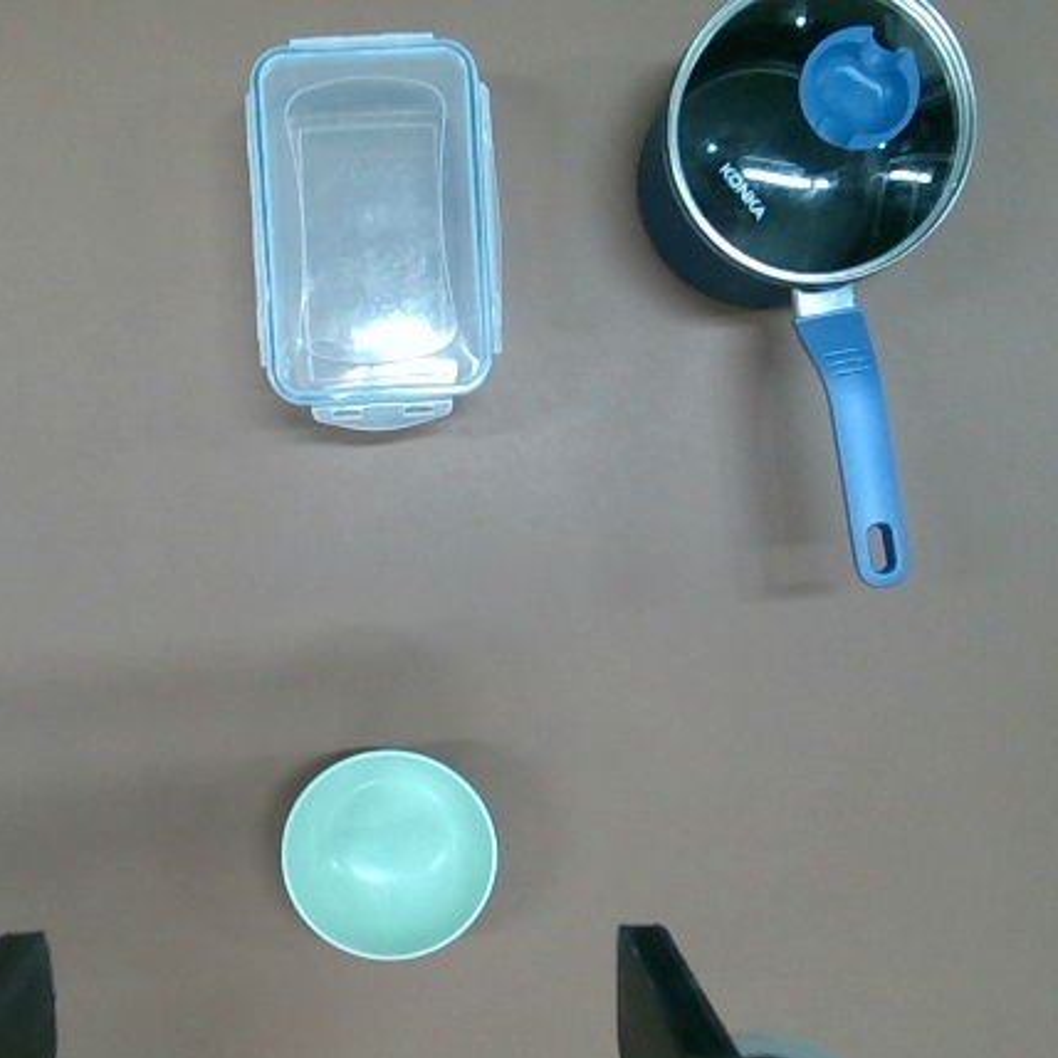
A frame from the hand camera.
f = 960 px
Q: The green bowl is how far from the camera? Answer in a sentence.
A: It's about 25.0 inches away.
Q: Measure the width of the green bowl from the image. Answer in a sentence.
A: It's about 5.2 inches across.
